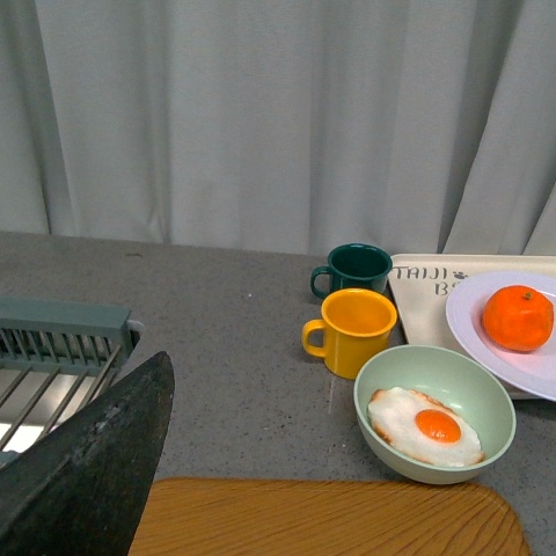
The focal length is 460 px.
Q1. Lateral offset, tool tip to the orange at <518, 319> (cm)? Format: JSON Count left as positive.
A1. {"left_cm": -20.2}

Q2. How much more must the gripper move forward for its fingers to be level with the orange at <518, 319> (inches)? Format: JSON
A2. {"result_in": 13.0}

